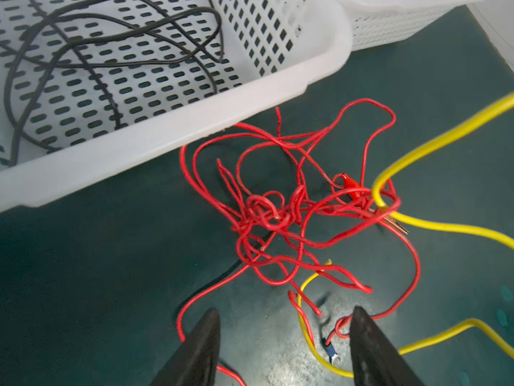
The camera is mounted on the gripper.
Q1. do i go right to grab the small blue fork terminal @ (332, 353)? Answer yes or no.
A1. yes

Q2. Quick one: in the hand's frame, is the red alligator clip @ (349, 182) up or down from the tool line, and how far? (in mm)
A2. down: 23 millimeters

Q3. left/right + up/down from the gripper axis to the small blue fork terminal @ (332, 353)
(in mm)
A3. right: 43 millimeters, then down: 129 millimeters

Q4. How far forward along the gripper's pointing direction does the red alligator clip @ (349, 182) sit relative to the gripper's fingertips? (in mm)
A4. 163 millimeters

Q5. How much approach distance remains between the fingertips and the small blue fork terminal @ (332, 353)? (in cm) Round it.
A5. 7 centimeters

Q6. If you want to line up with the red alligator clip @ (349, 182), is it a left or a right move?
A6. right

